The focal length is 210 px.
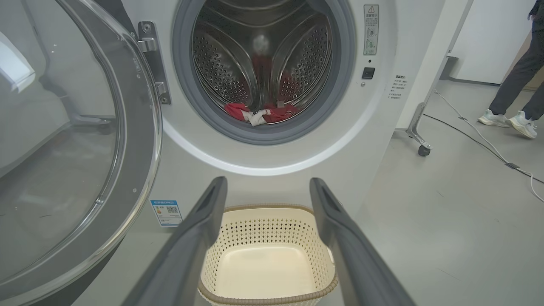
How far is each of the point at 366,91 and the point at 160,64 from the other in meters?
0.361

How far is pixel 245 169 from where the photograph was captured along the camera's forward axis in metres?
0.470

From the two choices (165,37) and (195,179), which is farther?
(195,179)

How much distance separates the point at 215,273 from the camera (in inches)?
18.31

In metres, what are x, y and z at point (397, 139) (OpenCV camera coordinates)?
(0.702, -0.129, 1.150)

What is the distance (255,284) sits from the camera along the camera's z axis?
463 millimetres

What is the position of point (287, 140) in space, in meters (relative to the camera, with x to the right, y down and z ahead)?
(0.035, -0.045, 0.443)

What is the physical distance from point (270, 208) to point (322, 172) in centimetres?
15.3

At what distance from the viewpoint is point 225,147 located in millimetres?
446

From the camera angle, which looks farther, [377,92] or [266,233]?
[266,233]

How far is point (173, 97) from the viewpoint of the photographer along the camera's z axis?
37.5 cm

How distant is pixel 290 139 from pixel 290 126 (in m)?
0.026

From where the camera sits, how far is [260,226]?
1.735 feet

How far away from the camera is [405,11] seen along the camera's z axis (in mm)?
298

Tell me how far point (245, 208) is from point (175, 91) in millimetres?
296

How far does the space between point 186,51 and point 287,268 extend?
49.5 centimetres

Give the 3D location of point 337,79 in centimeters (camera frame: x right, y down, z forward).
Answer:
(12.3, -15.5, 38.6)

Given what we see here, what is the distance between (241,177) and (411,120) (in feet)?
3.309

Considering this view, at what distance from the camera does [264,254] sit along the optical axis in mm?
525

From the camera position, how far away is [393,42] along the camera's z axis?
32.8cm

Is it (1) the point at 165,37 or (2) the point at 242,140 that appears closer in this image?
(1) the point at 165,37
